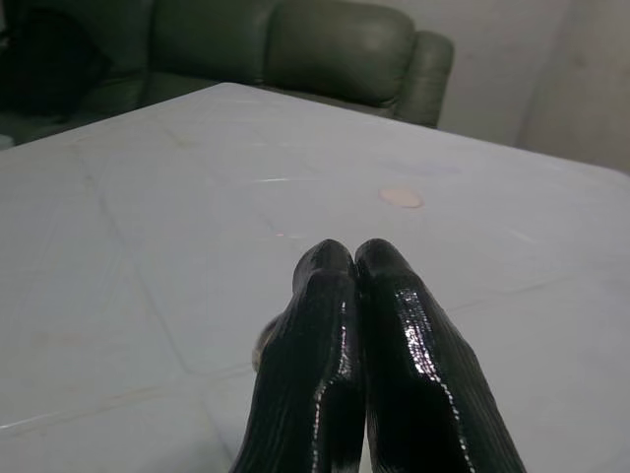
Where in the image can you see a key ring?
(264,341)

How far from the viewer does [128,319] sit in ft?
0.726

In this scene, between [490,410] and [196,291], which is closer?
[490,410]

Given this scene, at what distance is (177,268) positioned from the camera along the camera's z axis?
0.268 metres

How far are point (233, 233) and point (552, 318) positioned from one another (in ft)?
0.798

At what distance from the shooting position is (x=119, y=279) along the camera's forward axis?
0.250 meters

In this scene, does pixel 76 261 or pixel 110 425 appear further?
pixel 76 261

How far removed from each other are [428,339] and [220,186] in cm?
35.1

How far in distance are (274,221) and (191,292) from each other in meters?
0.116

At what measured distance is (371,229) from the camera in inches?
14.25

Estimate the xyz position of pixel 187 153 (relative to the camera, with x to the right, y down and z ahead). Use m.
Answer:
(-0.145, -0.089, 0.457)

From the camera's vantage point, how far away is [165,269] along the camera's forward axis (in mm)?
265

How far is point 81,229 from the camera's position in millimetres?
293

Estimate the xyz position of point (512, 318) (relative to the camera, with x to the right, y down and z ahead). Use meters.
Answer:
(0.136, 0.060, 0.277)

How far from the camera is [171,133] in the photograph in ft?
1.656

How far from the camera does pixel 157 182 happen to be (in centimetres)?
37.9

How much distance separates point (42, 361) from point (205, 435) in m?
0.089

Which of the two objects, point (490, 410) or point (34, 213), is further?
point (34, 213)
